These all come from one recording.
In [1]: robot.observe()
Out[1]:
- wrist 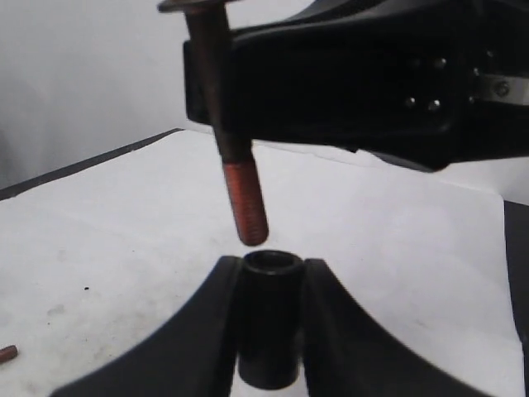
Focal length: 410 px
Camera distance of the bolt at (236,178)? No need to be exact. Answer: 106 mm
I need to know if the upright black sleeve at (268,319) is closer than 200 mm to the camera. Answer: yes
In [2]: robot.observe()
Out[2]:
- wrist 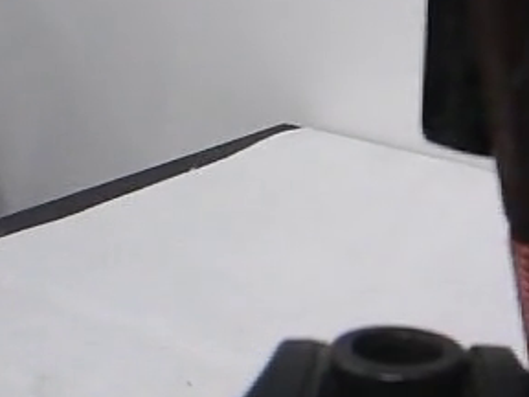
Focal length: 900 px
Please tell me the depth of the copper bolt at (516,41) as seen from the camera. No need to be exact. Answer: 86 mm
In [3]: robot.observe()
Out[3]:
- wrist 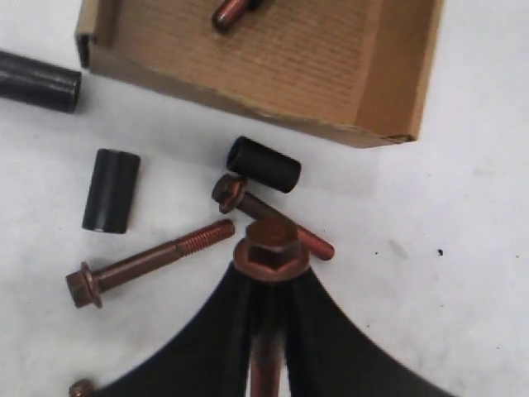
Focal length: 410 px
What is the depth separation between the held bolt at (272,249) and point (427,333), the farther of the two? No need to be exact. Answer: 147 mm
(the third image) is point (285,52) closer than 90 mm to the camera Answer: no
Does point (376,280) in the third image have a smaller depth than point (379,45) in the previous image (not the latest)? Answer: yes
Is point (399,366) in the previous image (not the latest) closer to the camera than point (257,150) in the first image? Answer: yes
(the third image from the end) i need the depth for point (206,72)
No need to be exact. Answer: 94 mm
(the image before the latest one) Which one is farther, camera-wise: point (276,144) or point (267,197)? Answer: point (276,144)
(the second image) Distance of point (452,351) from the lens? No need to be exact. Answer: 109 mm
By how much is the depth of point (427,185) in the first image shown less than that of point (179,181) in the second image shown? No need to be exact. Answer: 102 mm
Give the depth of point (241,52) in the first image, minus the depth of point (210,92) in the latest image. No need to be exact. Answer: -75 mm
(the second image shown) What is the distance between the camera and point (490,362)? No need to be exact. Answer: 107 mm
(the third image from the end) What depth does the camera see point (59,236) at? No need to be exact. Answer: 465 mm
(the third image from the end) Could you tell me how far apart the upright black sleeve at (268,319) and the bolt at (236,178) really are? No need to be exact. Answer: 37 mm
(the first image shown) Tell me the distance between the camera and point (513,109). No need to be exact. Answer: 119 mm
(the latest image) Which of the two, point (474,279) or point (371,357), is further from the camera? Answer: point (474,279)
